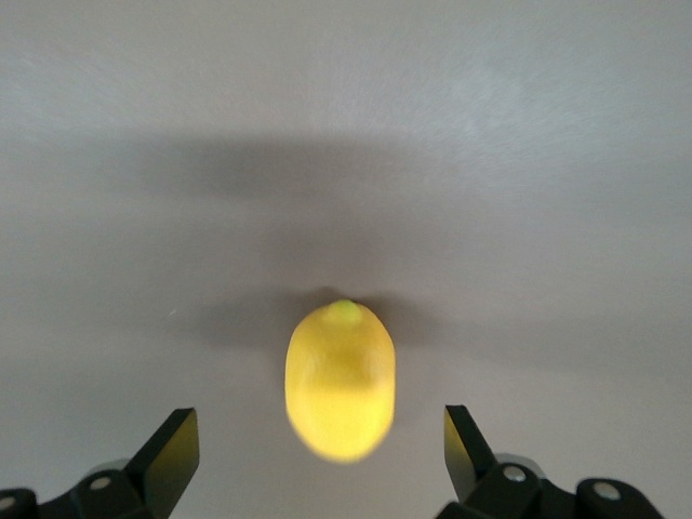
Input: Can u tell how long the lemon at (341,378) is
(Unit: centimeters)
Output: 8.5 cm.
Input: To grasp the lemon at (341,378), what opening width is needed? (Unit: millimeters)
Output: 55 mm.
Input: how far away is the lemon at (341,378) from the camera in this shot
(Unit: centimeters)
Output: 20.1 cm.
